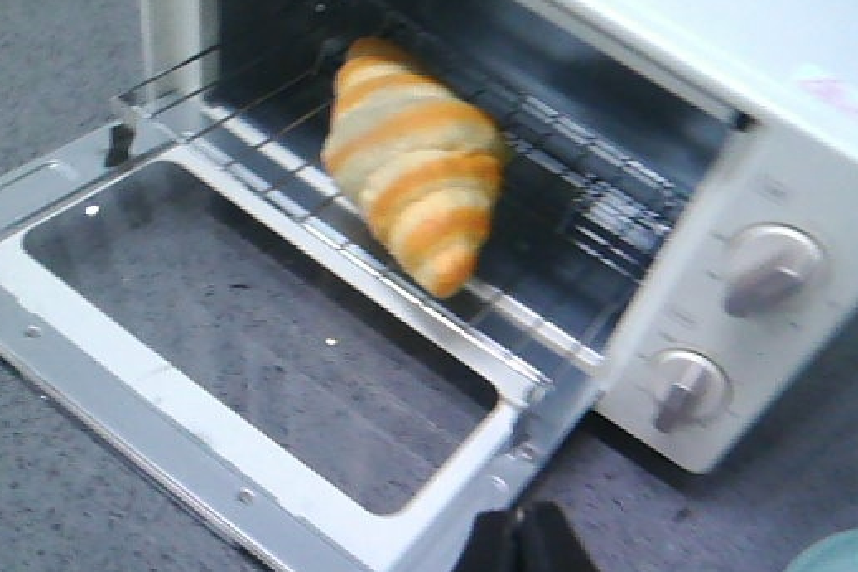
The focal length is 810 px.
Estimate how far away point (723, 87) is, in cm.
28.4
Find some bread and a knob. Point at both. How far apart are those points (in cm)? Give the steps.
Bread: at (413, 153), depth ≈ 35.4 cm
Knob: at (774, 257), depth ≈ 30.4 cm
Gap in the image plane ≈ 15.1 cm
Depth gap = 35.4 − 30.4 = 5.0 cm
Straight-line distance = √(gap in the image plane² + depth gap²) = √(15.1² + 5.0²) = 15.9 cm
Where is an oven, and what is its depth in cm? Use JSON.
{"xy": [737, 141], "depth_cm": 29.7}
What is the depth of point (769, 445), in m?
0.46
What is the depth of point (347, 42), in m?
0.48
